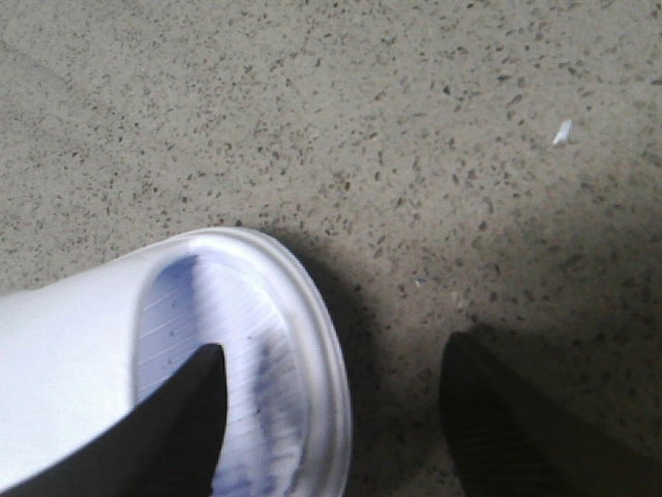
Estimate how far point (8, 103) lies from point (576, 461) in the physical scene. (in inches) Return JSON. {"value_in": 13.2}
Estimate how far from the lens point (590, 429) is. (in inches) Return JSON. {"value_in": 3.0}
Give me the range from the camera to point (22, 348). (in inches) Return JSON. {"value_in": 5.6}
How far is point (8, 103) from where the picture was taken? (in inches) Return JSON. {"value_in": 11.7}
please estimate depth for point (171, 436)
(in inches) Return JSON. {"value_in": 3.1}
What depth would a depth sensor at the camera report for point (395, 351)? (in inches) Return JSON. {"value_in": 5.5}
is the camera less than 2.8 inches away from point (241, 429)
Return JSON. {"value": false}
